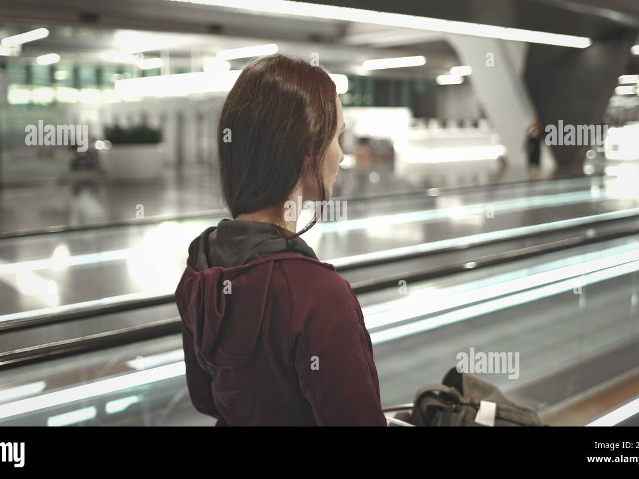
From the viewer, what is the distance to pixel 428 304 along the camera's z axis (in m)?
4.56

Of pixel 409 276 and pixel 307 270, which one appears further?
pixel 409 276

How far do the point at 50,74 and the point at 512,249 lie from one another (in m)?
16.5

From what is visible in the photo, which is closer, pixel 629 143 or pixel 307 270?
pixel 307 270

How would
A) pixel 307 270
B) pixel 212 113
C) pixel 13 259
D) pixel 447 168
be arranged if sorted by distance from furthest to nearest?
1. pixel 447 168
2. pixel 13 259
3. pixel 212 113
4. pixel 307 270

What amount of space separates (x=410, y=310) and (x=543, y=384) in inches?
37.0

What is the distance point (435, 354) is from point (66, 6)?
13.7 metres

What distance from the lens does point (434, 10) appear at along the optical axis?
33.2 ft

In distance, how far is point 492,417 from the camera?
2304 millimetres

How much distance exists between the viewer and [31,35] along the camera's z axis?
17424mm

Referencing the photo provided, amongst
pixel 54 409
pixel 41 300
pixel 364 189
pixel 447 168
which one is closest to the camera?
pixel 54 409

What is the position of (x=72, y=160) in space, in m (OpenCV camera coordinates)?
(-7.20, -2.31, 18.93)

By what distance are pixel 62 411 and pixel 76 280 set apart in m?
3.85

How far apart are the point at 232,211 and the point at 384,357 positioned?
3.22 meters

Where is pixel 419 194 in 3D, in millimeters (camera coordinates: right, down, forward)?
(2112, -945, 13731)

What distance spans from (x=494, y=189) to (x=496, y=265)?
34.0 ft

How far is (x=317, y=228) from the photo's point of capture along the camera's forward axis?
991cm

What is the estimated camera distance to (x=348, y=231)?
9.57 meters

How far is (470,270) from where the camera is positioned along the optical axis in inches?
199

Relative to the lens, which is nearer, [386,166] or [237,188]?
[237,188]

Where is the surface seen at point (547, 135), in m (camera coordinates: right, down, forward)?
(6.52, -2.99, 18.71)

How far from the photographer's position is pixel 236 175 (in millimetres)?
1193

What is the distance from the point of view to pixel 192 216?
33.6ft
